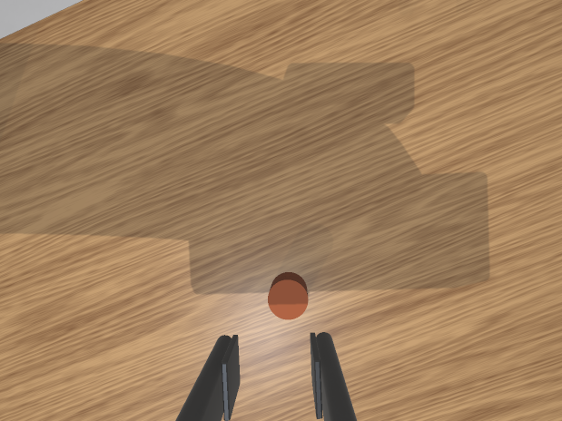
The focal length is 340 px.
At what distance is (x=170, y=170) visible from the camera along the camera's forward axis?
0.305m

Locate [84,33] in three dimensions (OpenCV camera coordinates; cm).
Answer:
(-17.8, -16.1, 30.5)

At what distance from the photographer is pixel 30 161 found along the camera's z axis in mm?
311

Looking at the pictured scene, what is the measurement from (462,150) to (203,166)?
0.226 meters

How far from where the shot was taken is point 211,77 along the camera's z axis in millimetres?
300

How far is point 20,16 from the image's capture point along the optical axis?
3.584 feet

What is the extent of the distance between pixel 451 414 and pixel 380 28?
1.122 ft

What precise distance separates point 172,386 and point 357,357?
17.0cm

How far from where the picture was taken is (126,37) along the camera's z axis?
0.303m

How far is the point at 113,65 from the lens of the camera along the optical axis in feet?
0.999

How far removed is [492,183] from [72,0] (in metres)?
1.337

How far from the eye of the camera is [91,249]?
310 millimetres

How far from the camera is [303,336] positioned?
303 millimetres

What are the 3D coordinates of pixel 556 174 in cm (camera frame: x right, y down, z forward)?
(23.3, -3.0, 28.8)
